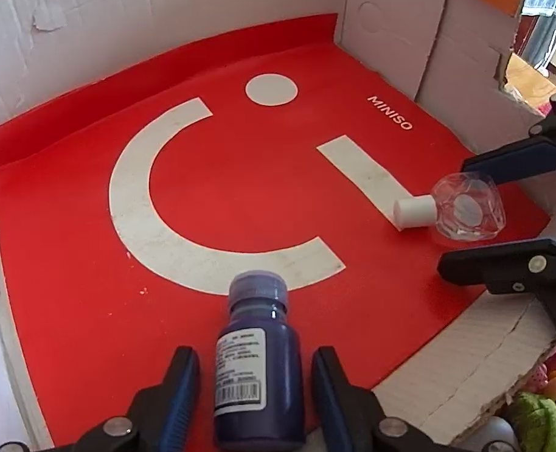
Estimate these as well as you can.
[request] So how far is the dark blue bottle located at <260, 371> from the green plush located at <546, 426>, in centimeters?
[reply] Roughly 11 cm in a straight line.
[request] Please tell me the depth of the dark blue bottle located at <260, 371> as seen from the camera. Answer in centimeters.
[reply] Close to 10 cm.
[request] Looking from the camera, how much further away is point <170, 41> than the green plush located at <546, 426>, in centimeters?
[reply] 10 cm farther.
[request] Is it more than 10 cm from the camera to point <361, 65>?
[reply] Yes
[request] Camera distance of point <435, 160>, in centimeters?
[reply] It's about 20 cm away.
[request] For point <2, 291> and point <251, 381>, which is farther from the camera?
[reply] That's point <2, 291>.
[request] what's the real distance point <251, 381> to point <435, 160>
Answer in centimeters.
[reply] My estimate is 16 cm.
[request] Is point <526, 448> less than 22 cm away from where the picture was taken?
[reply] Yes
